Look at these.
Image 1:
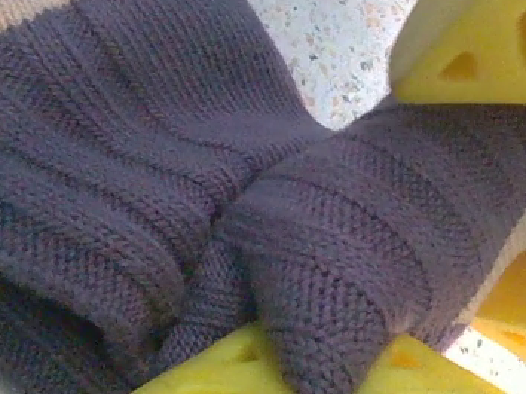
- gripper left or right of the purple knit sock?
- Right
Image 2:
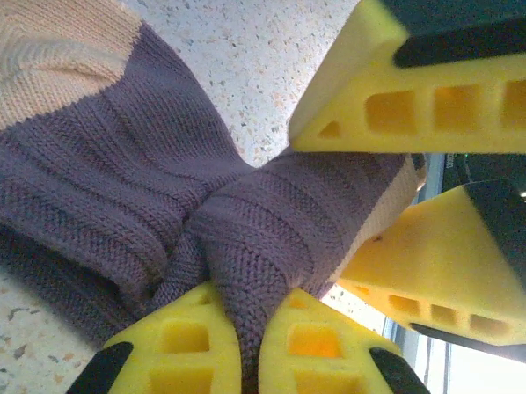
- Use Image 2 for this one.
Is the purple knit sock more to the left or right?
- Left
